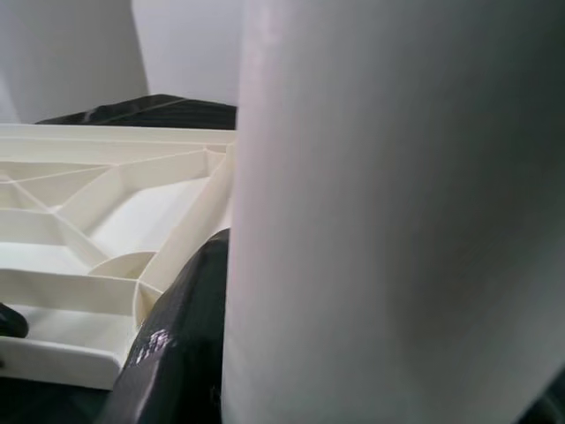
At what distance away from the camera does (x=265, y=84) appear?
0.188 feet

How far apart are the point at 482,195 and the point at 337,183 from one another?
2.2 cm

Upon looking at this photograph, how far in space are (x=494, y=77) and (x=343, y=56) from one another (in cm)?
2.1

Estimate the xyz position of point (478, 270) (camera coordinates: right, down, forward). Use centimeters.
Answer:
(3.2, 1.0, 5.7)

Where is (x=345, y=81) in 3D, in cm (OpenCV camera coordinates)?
(0.9, -1.8, 5.1)

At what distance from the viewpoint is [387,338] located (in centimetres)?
6.2

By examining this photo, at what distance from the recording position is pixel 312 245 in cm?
6.0

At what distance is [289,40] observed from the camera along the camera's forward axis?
53mm

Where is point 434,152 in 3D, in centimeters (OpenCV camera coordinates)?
(2.2, -0.8, 5.2)

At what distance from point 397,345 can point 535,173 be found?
36 millimetres

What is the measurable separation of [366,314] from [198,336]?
29 millimetres

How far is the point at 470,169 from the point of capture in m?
0.052

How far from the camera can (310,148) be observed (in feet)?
0.183

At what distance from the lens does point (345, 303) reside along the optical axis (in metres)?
0.061

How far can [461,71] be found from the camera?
0.159 feet

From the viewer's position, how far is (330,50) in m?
0.051
